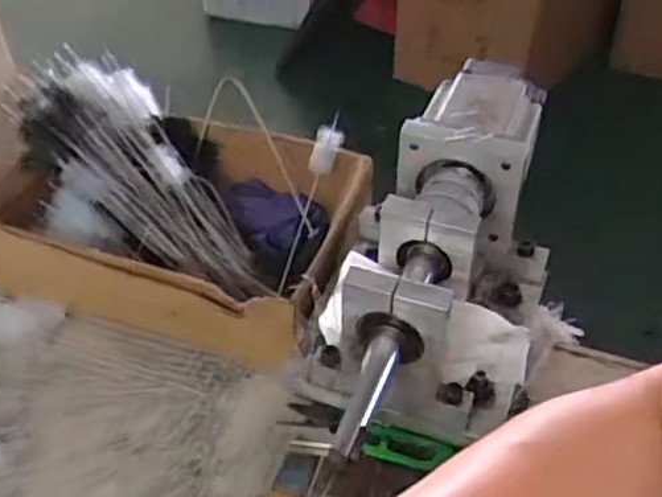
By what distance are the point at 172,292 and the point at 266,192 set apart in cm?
16.4

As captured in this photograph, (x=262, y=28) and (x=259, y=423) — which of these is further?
(x=262, y=28)

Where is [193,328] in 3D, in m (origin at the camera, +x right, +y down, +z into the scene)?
(-0.104, 0.060, 0.590)

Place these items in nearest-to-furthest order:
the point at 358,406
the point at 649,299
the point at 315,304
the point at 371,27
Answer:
the point at 358,406
the point at 315,304
the point at 649,299
the point at 371,27

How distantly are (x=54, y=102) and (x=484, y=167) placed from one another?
1.157 feet

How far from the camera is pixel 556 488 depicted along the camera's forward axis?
1.079ft

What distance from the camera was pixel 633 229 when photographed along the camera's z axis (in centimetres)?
216.5

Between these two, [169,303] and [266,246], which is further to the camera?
[266,246]

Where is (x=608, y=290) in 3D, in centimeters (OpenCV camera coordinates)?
(77.8, 11.7, 218.2)

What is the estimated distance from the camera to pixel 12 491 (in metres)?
0.51

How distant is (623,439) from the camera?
0.34 metres

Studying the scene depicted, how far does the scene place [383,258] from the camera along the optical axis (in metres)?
0.51

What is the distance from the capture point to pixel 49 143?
2.083 feet

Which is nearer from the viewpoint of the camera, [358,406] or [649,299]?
[358,406]

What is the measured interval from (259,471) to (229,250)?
0.603 ft

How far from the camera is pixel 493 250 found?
56.4cm

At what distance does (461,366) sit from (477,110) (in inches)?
7.19

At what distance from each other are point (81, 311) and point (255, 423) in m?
0.18

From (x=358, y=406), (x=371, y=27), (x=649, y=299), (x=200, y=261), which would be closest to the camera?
(x=358, y=406)

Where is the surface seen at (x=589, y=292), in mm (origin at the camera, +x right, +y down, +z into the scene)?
(722, 123, 2172)

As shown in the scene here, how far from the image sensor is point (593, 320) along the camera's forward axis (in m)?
2.17

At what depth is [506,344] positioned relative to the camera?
1.673 feet

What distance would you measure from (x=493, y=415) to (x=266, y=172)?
0.35 meters
